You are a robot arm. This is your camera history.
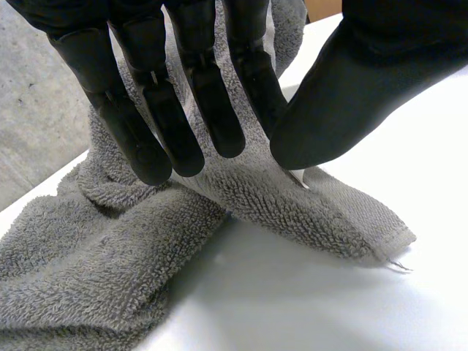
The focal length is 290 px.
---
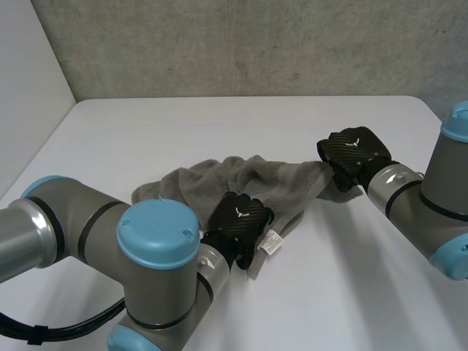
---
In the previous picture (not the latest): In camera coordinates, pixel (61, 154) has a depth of 62.9 centimetres.
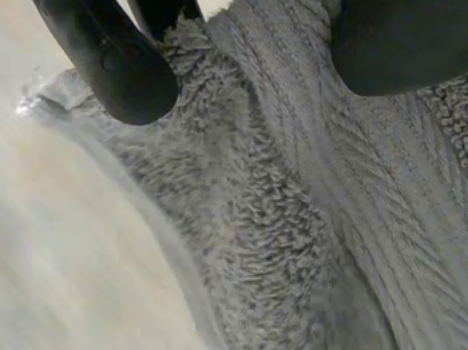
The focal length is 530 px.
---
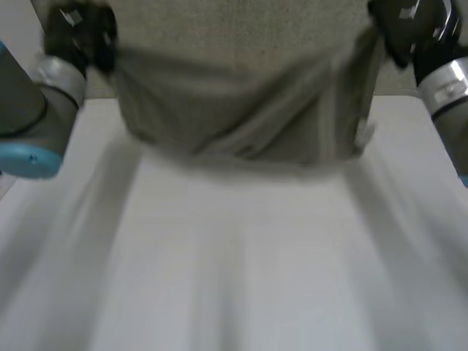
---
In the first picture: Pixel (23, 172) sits 58.5 centimetres from the camera.
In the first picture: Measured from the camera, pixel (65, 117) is 63.1 centimetres away.
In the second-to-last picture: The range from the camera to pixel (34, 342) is 54.7 centimetres.
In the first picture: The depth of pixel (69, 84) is 63.0 centimetres.
